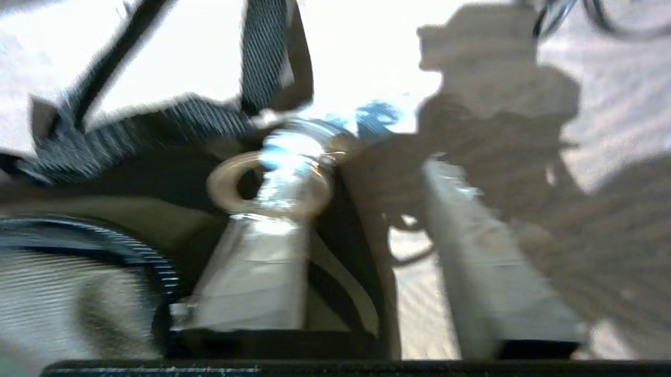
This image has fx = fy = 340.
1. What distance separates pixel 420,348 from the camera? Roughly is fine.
11 in
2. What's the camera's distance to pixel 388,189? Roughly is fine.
9 in
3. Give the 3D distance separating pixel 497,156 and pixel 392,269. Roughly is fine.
4 in
